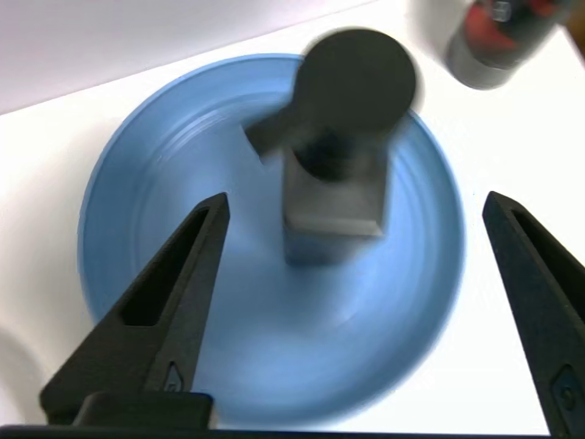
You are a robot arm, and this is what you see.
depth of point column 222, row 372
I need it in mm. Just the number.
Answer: 210
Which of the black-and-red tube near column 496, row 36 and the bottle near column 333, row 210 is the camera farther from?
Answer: black-and-red tube
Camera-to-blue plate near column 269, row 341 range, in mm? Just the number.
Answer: 221
